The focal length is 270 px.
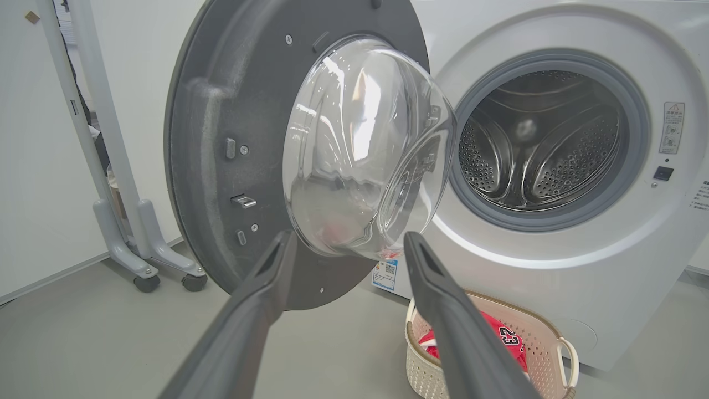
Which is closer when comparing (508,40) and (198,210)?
(198,210)

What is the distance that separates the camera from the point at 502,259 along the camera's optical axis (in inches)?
23.77

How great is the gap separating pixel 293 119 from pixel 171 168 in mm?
113

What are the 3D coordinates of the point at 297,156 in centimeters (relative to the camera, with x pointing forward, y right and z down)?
(27.0, -5.8, -5.6)

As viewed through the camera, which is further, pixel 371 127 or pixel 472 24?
pixel 472 24

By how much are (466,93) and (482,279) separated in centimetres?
41.4

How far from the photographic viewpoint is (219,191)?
0.692 ft

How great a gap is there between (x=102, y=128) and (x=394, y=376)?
96.4 centimetres

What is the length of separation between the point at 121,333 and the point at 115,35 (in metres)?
0.736

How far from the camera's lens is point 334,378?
1.905 feet

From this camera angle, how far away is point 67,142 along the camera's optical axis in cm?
66.5

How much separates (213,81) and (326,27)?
0.131 meters

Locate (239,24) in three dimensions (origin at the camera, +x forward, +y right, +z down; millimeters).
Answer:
(203, -89, -145)

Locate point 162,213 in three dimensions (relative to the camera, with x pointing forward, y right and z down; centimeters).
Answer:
(83.9, -60.8, 0.0)

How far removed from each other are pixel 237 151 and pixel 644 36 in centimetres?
57.8

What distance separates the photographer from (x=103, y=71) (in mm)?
655

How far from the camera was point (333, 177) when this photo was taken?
0.280 meters

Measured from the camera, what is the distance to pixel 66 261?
71.6 cm

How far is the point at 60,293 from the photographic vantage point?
730 millimetres

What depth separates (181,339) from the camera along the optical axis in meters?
0.633

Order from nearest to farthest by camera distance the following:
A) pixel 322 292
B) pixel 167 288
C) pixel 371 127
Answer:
pixel 371 127 < pixel 322 292 < pixel 167 288

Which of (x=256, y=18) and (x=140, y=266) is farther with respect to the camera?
(x=140, y=266)

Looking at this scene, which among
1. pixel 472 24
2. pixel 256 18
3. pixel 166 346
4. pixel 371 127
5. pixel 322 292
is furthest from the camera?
pixel 166 346
